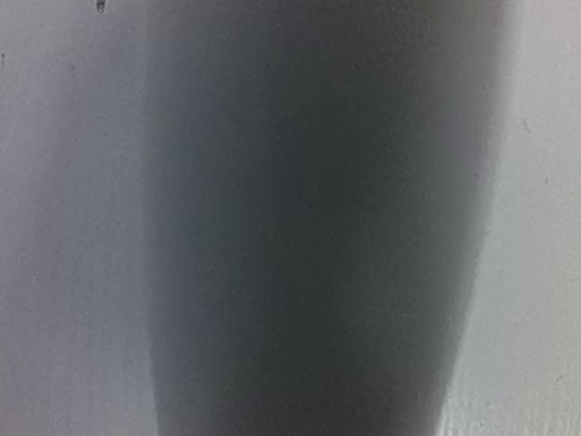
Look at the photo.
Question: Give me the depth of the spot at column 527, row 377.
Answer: ~15.7 cm

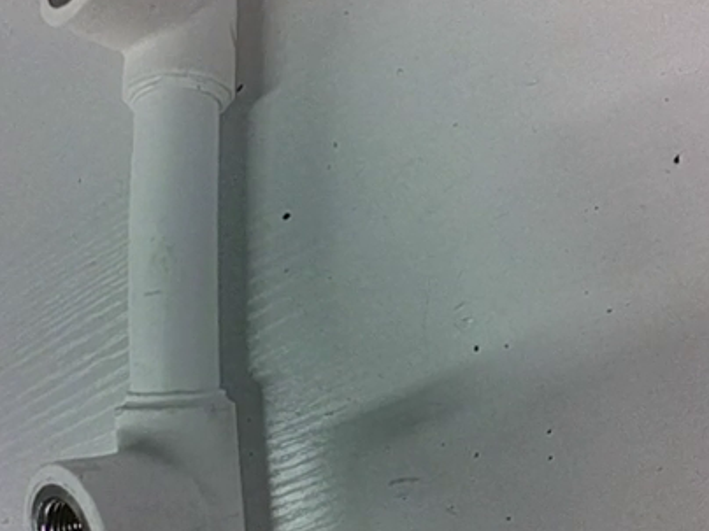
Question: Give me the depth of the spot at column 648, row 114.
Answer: ~17.2 cm

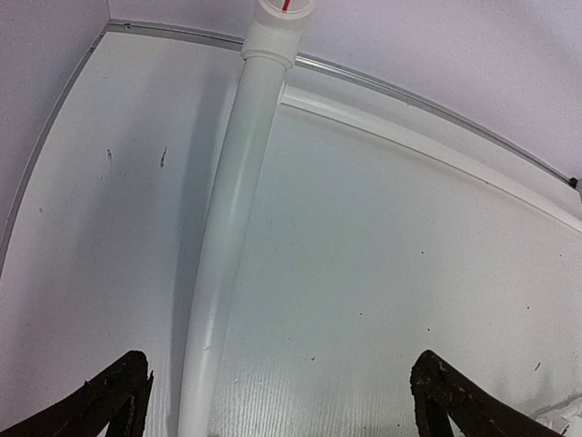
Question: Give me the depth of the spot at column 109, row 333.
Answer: ~24.7 cm

